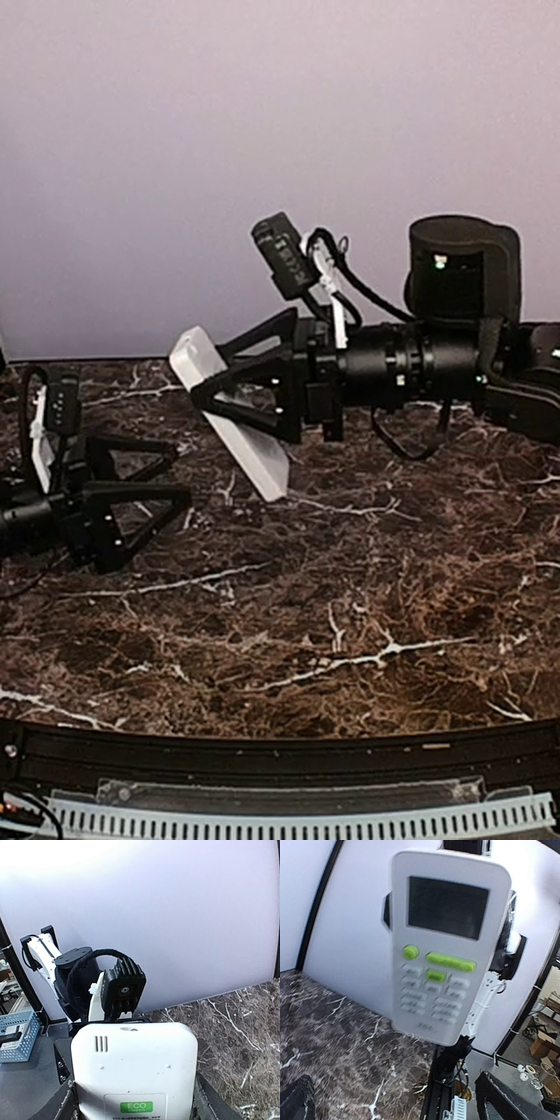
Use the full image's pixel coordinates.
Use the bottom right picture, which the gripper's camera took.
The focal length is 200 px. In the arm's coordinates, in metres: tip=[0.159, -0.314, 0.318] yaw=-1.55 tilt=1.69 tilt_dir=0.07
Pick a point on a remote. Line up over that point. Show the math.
Remote: pixel (445, 945)
Spot straight below the gripper: (395, 1087)
Error right in the picture ~ 0.000 m
Error up in the picture ~ 0.024 m
Picture right, in the arm's axes = (cos(yaw), sin(yaw)) = (cos(-1.55), sin(-1.55)) = (0.021, -1.000)
Picture up, in the arm's axes = (-sin(yaw), cos(yaw)) = (1.000, 0.021)
Move = error right * picture right + error up * picture up = 0.000 * (0.021, -1.000) + 0.024 * (1.000, 0.021) = (0.024, 0.001) m
Target = tip + move = (0.159, -0.314) + (0.024, 0.001) = (0.183, -0.313) m
Distance to move = sqrt(0.024**2 + 0.001**2) = 0.024 m
Lined up before the move (within 0.02 m)? 0.024 >= 0.02, so no
